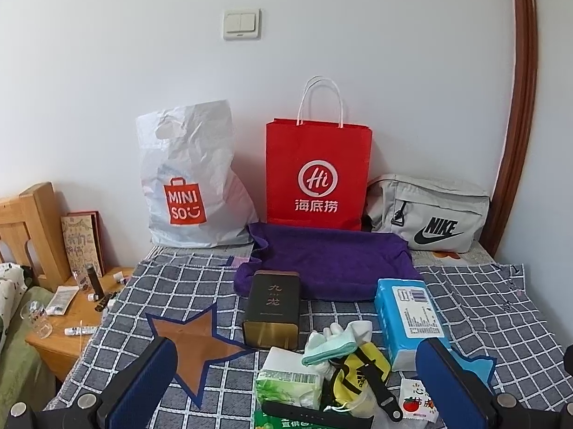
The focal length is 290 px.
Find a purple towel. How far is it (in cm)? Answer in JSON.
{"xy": [339, 265], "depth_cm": 60.0}
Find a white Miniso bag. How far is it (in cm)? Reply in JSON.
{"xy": [199, 204], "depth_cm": 54.1}
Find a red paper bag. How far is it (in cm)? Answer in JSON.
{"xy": [316, 162], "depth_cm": 58.8}
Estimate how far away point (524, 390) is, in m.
0.32
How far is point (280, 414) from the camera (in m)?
0.31
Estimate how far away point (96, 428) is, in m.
0.05
